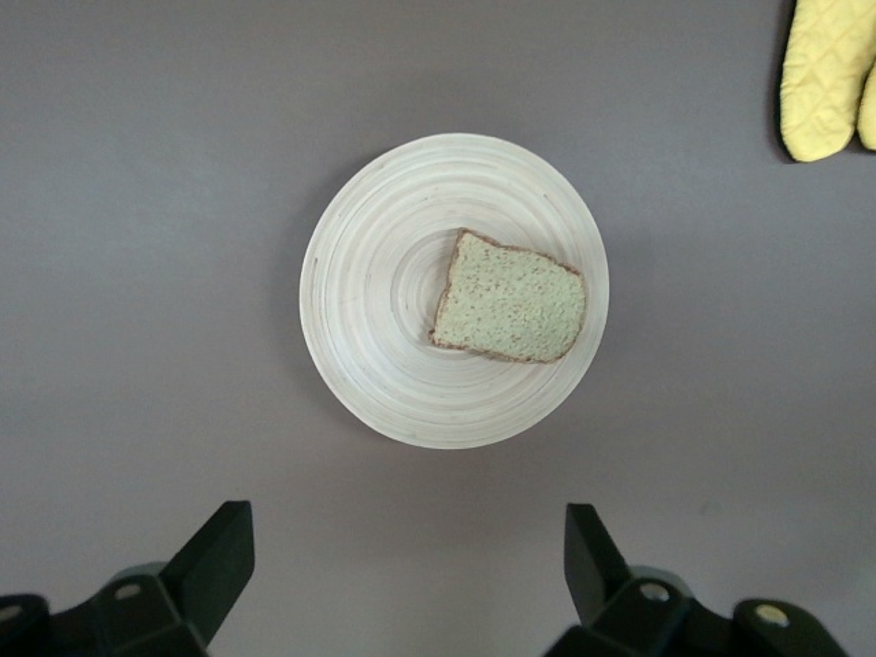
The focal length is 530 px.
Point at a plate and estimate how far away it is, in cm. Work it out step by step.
Pixel: (381, 242)
Edge pixels: (343, 403), (566, 181)
Size in pixels = sqrt((566 - 343)^2 + (403 - 181)^2) = 315 px
Real size: about 30.2 cm
Distance from the camera = focal length * real size / size in pixels = 530 * 30.2 / 315 = 50.8 cm
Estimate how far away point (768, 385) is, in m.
0.644
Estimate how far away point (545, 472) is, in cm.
60.8
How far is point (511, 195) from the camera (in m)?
0.512
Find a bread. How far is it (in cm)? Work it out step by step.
Pixel: (512, 304)
Edge pixels: (446, 285), (581, 324)
Size in pixels = sqrt((581 - 446)^2 + (324 - 285)^2) = 141 px
Real size: about 14.0 cm
Distance from the camera = focal length * real size / size in pixels = 530 * 14.0 / 141 = 52.6 cm
